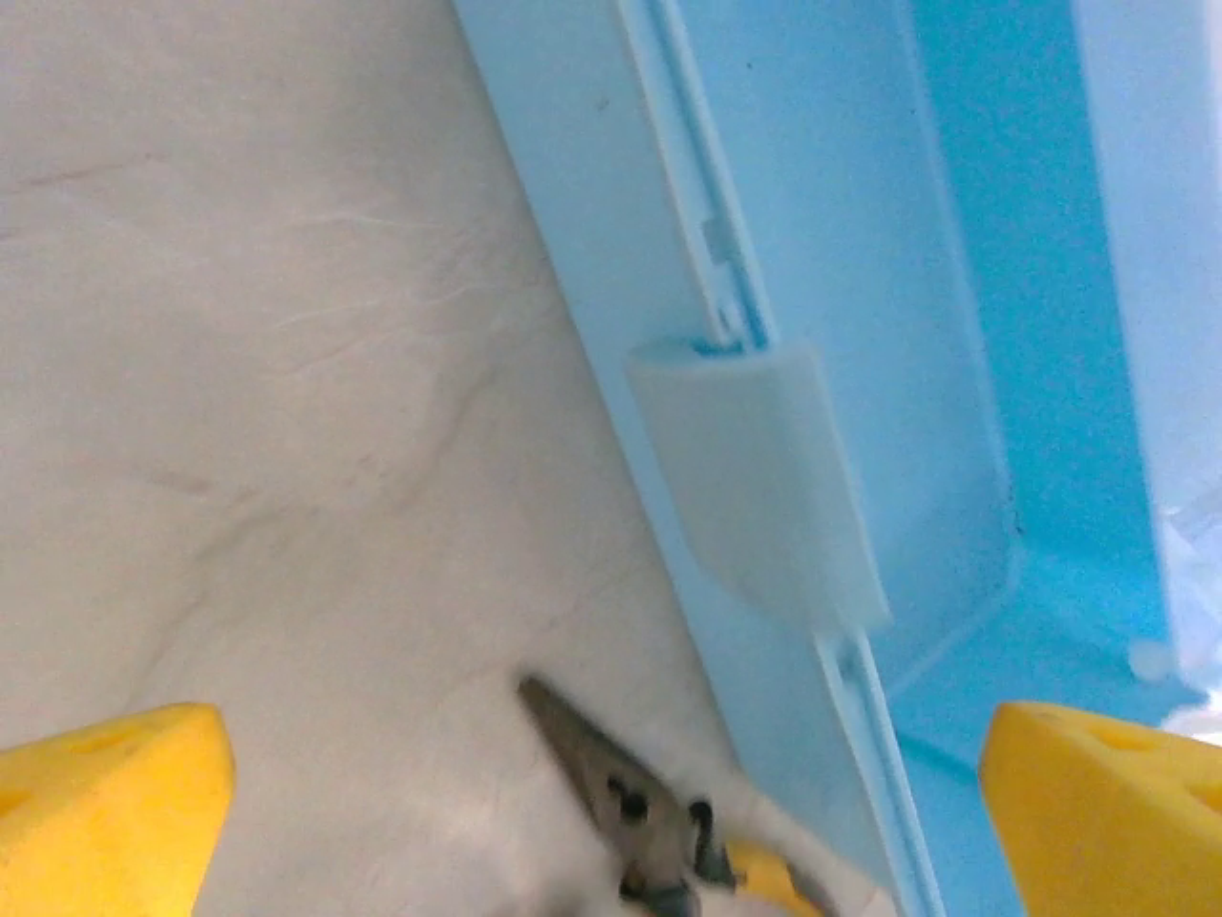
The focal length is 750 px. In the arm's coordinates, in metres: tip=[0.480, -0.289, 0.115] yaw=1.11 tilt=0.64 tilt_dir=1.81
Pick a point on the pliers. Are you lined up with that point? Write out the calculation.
Pliers: pixel (663, 839)
Where the gripper would land, going straight down: (409, 598)
Offset right in the image ≈ 0.061 m
Offset up in the image ≈ -0.069 m
Image right, in the arm's axes = (cos(yaw), sin(yaw)) = (cos(1.11), sin(1.11)) = (0.445, 0.896)
Image up, in the arm's axes = (-sin(yaw), cos(yaw)) = (-0.896, 0.445)
Move = offset right · image right + offset up · image up = 0.061 · (0.445, 0.896) + (-0.069) · (-0.896, 0.445) = (0.089, 0.024) m
Target = tip + move = (0.480, -0.289) + (0.089, 0.024) = (0.569, -0.265) m
Length of the move = √(0.089² + 0.024²) = 0.092 m
Lined up (within 0.02 m)? 0.092 ≥ 0.02, so no
